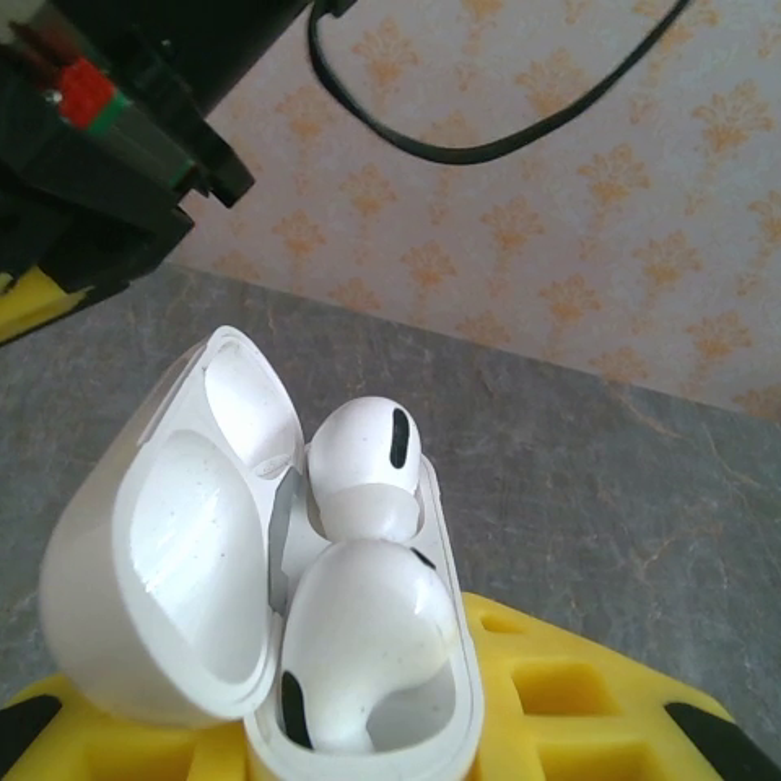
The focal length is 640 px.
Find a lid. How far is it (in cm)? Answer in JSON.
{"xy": [157, 619], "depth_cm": 5.0}
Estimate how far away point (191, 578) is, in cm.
5.6
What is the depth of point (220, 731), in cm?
5.7
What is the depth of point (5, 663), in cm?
33.5
